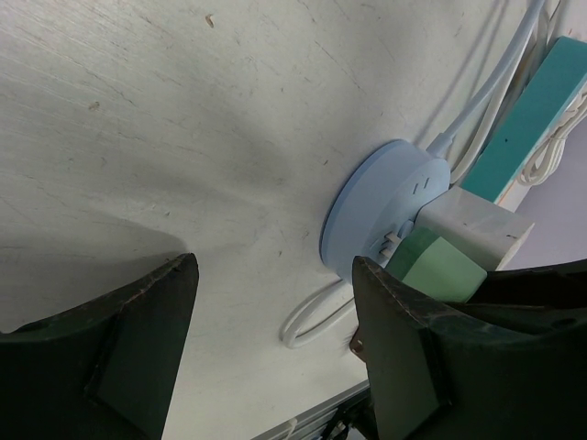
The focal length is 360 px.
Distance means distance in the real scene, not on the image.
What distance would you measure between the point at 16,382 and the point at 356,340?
349 mm

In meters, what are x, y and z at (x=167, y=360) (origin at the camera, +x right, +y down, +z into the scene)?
(-0.038, 0.044, 0.114)

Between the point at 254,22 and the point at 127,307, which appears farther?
the point at 254,22

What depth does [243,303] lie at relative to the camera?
202 millimetres

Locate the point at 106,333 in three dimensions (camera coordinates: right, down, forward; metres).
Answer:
(-0.039, 0.024, 0.077)

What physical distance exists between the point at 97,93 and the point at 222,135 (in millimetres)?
46

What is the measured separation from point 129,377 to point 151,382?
0.050 feet

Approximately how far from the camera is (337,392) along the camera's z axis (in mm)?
451

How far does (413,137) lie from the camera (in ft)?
0.79

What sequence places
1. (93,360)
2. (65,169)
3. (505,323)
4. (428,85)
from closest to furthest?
(93,360), (65,169), (505,323), (428,85)

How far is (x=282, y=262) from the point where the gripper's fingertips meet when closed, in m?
0.06

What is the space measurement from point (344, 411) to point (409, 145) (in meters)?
0.44

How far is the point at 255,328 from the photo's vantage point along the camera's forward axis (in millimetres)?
226

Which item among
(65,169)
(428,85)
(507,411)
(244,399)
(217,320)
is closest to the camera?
(507,411)

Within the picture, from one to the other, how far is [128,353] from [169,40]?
0.09 meters

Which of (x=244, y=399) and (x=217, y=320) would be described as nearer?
(x=217, y=320)

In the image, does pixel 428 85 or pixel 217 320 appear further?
pixel 428 85

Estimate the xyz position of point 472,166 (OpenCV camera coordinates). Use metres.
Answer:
(0.164, -0.050, 0.315)

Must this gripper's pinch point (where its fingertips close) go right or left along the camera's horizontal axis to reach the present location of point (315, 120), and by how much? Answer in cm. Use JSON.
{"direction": "right", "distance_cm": 1.8}

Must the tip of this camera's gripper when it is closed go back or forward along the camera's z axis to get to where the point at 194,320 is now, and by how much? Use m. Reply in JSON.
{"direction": "forward", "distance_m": 0.030}

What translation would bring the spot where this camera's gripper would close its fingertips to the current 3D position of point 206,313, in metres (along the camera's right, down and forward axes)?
(-0.035, 0.029, 0.034)

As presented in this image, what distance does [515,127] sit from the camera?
290 millimetres

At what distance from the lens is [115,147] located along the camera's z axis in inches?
4.29

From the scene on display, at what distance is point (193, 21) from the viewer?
0.11 m

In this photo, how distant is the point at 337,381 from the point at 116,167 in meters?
0.39

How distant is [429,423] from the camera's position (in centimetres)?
7.3

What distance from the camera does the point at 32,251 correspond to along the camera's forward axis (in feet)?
0.35
